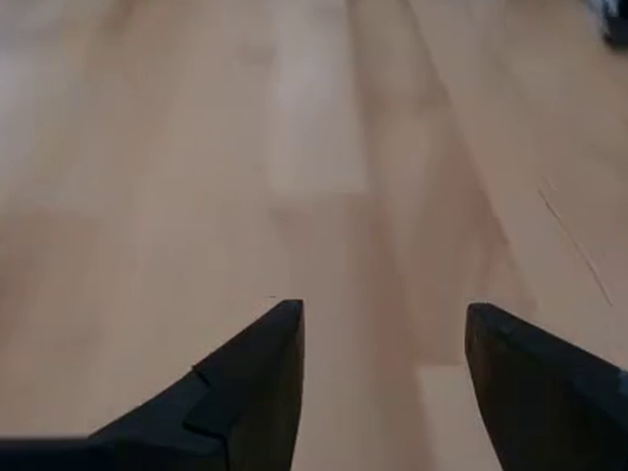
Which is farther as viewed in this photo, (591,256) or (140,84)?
(140,84)

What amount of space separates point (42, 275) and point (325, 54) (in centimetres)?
19.7

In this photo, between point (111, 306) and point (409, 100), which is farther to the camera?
point (409, 100)

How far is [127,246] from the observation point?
19.0 cm

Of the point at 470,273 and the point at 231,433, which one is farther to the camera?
the point at 470,273

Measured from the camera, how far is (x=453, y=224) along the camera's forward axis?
213 mm

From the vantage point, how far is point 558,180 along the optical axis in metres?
0.241

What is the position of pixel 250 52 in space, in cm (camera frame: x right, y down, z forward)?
(-3.5, -10.0, 29.9)

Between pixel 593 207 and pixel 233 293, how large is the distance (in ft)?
0.517

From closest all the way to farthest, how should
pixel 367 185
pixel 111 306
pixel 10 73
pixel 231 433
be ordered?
pixel 231 433 < pixel 111 306 < pixel 367 185 < pixel 10 73

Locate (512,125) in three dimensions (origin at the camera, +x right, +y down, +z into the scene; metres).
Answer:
(0.101, -0.056, 0.272)

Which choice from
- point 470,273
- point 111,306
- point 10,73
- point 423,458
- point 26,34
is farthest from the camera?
point 26,34

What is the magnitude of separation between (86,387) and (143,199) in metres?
0.079

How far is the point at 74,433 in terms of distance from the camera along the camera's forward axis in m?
0.142

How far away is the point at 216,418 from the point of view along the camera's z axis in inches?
2.44

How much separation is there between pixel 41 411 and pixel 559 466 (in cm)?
12.8

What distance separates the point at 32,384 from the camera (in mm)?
150

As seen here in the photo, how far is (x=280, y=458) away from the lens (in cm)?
8.3

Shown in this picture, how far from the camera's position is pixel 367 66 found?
302 millimetres

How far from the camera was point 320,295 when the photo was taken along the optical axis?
0.182 meters

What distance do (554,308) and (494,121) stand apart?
0.119 m

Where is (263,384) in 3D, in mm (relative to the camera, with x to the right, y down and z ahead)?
(-7, 19, 72)

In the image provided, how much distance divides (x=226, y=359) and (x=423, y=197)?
0.521 feet
